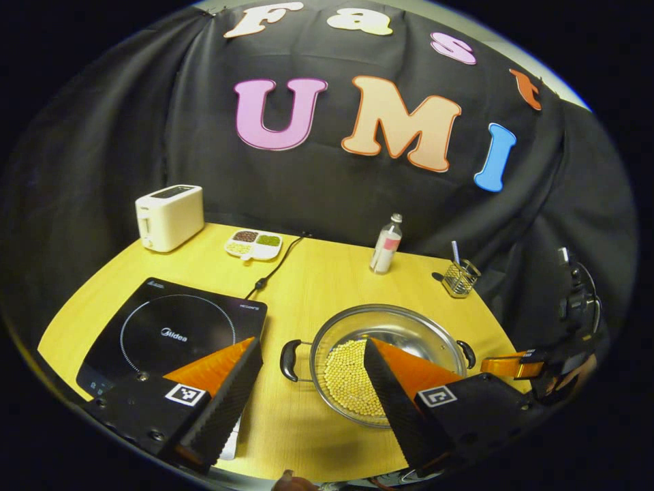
[request] Any idea how far point (x=388, y=270) is from the pot at pixel (x=351, y=375)?
A: 226 mm
B: 394 mm
[reply] B
[request] Is the gap between the camera and the pot at pixel (x=351, y=375) smaller than 470 mm?
A: No
B: Yes
[reply] B
[request] Which is farther from the spot the photo was taken from, point (x=196, y=329) or the wooden table at pixel (x=328, y=273)?
A: point (x=196, y=329)
B: the wooden table at pixel (x=328, y=273)
[reply] B
[request] When you look at this picture and think about how far things are from the camera, which would you say is nearer, point (x=338, y=318) or point (x=388, y=270)?
A: point (x=338, y=318)
B: point (x=388, y=270)
[reply] A
[request] What is the depth value of point (x=421, y=376)?
A: 89 mm
B: 155 mm
[reply] A
[request] which of point (x=496, y=277) and point (x=353, y=293) does the camera see from farther away
A: point (x=496, y=277)
B: point (x=353, y=293)
[reply] A
[request] Is point (x=232, y=204) less than 400 mm from the camera?
A: Yes
B: No
[reply] B
